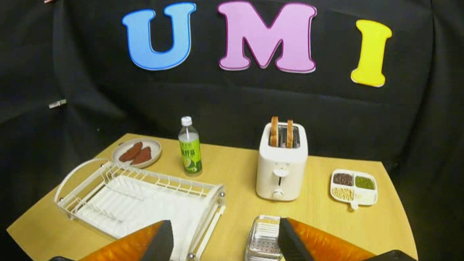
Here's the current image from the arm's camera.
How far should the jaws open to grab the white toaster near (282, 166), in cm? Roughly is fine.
12 cm
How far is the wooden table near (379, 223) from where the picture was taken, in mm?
412 mm
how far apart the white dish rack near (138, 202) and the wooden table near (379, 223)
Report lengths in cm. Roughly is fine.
65 cm
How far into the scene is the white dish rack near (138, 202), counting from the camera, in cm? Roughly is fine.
53 cm
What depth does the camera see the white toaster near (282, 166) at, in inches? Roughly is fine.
19 in
